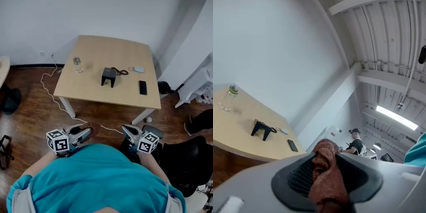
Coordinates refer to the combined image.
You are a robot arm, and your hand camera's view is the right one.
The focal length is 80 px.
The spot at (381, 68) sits 4.7 feet from the camera.
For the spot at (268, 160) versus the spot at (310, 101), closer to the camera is the spot at (268, 160).
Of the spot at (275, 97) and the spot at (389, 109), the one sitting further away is the spot at (389, 109).
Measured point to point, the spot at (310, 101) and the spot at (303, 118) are 1.3 feet apart.
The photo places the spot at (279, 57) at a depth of 3.2 feet.
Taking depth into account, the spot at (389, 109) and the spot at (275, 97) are 10.4 feet apart.
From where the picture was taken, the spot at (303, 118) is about 5.2 feet away.
